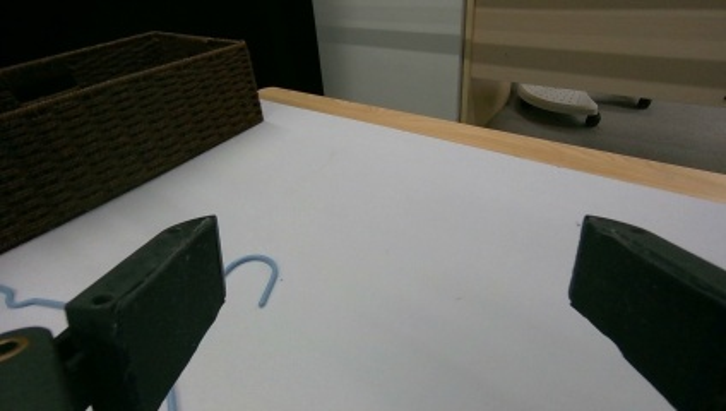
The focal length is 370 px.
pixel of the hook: [273, 273]
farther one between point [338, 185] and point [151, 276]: point [338, 185]
